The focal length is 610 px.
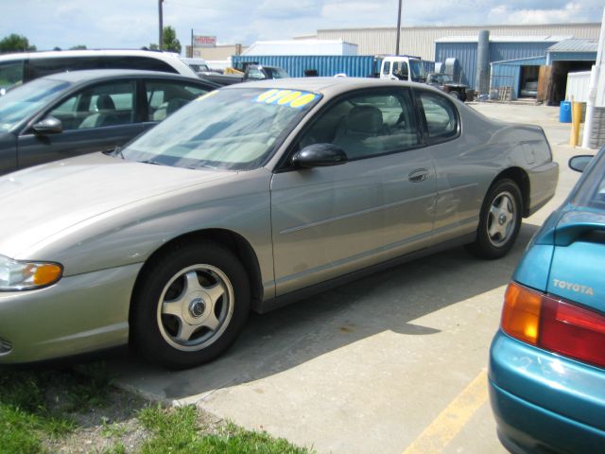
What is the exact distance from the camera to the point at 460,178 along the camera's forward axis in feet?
14.9

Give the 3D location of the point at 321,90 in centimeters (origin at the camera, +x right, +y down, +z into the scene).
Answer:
(13, -89, 396)

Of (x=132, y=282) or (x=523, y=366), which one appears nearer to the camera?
(x=523, y=366)

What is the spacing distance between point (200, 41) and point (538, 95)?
4934 centimetres

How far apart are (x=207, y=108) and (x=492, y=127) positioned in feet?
7.71

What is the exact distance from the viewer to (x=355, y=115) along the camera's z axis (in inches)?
161

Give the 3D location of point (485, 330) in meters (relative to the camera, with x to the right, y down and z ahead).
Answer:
(1.14, 0.64, 3.80)

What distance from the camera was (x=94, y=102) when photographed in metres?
5.84

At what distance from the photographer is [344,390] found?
3082 mm

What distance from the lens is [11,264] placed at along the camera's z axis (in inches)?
106

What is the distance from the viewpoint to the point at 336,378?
10.5 ft

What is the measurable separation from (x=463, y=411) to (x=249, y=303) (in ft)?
4.15

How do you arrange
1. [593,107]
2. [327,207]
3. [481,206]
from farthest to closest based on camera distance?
[593,107] → [481,206] → [327,207]

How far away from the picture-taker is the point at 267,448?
254 centimetres

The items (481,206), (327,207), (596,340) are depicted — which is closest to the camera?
(596,340)

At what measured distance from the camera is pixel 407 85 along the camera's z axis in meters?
4.50

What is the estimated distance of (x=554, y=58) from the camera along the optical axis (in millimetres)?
32625

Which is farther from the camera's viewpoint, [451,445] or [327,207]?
[327,207]

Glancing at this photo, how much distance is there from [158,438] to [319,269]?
57.8 inches

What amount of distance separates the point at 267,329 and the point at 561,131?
49.0ft

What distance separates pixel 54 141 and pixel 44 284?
3.12 meters

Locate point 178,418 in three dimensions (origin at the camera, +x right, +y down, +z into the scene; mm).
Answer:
(-565, 869, 2773)

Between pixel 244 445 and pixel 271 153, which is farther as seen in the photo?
pixel 271 153
